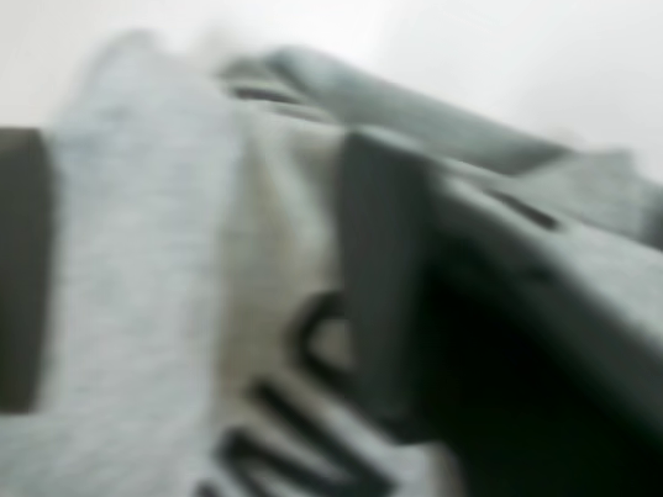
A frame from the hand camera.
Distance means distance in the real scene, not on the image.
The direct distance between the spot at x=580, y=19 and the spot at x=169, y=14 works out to 195mm.
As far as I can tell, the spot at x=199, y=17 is 330mm from the camera.
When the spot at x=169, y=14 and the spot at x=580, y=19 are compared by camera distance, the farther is the spot at x=169, y=14.
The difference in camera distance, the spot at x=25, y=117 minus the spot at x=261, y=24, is 47mm.
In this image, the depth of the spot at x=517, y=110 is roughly 244mm.
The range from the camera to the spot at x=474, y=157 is 239mm.
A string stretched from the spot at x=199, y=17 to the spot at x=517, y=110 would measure 168mm.
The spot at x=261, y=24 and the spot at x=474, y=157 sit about 129mm from each other.
